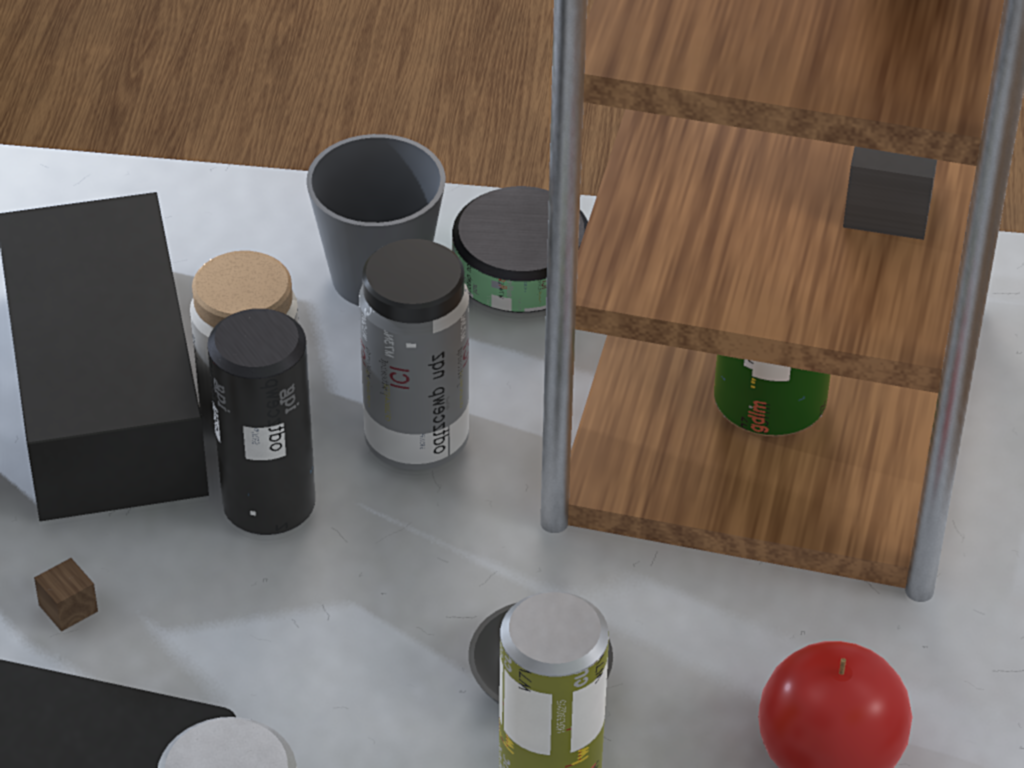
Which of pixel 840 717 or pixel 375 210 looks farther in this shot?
pixel 375 210

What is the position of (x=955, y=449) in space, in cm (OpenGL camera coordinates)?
(23.2, -3.4, -148.2)

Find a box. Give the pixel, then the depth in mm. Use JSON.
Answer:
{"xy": [101, 357], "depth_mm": 1603}

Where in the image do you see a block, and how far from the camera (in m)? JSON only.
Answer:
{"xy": [889, 193], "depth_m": 1.502}

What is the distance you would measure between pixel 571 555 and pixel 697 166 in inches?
9.01

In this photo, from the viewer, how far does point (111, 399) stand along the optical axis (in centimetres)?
158.0

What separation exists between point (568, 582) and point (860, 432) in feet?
0.648

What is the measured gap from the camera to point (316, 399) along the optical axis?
1.673 metres

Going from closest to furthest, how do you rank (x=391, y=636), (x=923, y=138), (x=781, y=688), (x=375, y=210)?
1. (x=923, y=138)
2. (x=781, y=688)
3. (x=391, y=636)
4. (x=375, y=210)

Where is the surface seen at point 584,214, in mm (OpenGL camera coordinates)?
(46, 107, -1789)

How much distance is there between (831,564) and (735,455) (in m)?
0.090

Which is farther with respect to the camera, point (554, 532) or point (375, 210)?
point (375, 210)

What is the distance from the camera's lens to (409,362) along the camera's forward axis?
1.563m

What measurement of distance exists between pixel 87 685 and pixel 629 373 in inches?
14.75

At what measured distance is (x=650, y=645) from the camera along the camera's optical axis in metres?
1.544

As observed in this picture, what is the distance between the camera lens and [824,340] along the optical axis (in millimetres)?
1465

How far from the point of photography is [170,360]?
1.602m

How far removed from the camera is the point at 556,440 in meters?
1.546

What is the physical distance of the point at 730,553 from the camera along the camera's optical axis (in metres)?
1.589
